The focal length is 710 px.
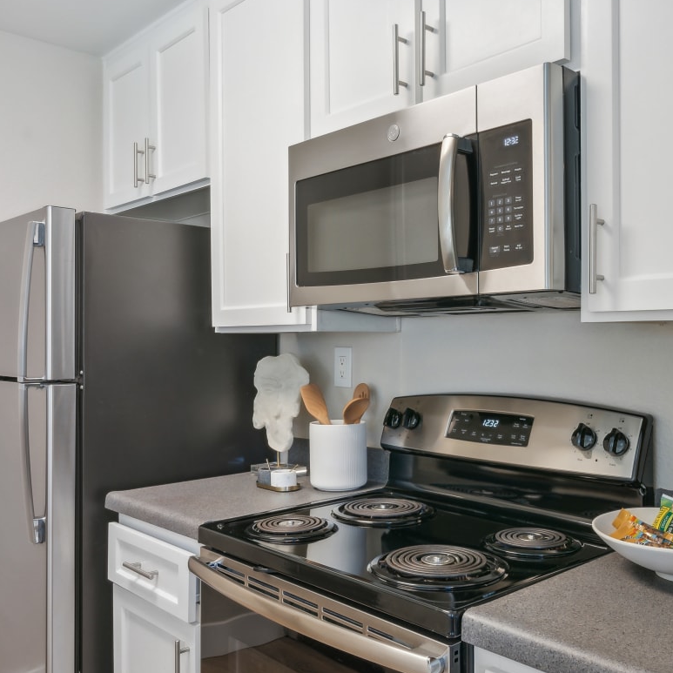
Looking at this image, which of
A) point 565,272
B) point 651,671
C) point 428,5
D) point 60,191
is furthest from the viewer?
point 60,191

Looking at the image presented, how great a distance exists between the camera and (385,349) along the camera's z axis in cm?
202

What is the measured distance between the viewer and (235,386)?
7.26 ft

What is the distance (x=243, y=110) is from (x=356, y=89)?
1.44ft

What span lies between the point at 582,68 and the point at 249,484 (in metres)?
1.32

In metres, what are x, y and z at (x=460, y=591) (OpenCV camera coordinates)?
(0.19, 0.39, 1.09)

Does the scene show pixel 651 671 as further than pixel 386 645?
No

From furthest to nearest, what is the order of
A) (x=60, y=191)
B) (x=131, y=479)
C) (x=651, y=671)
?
(x=60, y=191), (x=131, y=479), (x=651, y=671)

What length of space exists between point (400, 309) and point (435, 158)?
1.56 feet

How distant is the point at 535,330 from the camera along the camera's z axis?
5.48 ft

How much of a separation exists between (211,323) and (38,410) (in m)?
0.56

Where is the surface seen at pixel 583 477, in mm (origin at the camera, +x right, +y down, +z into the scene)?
(510, 292, 1489)

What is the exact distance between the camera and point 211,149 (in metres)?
2.07

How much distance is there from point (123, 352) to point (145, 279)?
0.22m

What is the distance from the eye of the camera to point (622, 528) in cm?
124

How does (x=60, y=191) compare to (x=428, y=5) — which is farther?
(x=60, y=191)

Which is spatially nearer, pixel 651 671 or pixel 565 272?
pixel 651 671

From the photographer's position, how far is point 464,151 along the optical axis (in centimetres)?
133

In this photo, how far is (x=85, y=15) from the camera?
2.36m

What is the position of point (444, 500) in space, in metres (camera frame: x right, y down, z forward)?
(0.27, 0.40, 1.76)

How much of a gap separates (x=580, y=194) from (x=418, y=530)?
2.42 feet

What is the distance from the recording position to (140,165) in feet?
8.03

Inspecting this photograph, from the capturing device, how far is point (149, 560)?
66.3 inches
